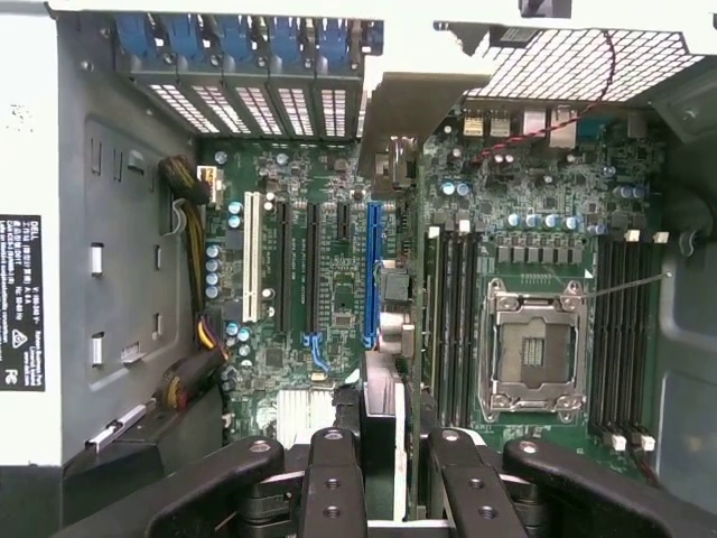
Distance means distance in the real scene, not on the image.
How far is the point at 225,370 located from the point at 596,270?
0.270 meters

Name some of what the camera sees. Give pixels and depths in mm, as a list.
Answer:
- green motherboard (281,337): 305 mm
- silver processor socket (532,349): 310 mm
- silver bracket (381,414): 121 mm

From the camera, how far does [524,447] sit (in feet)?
0.336

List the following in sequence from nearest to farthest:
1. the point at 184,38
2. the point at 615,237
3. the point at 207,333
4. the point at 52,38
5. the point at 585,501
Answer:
the point at 585,501, the point at 52,38, the point at 184,38, the point at 207,333, the point at 615,237

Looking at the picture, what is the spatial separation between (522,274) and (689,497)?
0.179 m

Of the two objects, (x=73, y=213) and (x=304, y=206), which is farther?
(x=304, y=206)

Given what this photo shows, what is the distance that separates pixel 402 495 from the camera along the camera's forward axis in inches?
4.62

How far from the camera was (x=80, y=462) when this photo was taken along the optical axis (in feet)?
0.556

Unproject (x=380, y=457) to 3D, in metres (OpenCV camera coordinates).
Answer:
(0.006, 0.050, 0.119)

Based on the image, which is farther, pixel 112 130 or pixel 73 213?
pixel 112 130

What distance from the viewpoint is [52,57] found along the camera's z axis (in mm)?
155

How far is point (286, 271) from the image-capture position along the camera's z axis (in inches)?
11.83

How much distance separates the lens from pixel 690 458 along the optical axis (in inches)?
11.25

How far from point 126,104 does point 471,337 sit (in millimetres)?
247

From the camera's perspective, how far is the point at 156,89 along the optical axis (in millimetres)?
208

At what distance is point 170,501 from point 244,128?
0.782ft

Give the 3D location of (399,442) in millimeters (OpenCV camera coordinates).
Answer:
(11, 45, 119)

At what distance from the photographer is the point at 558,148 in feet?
0.931
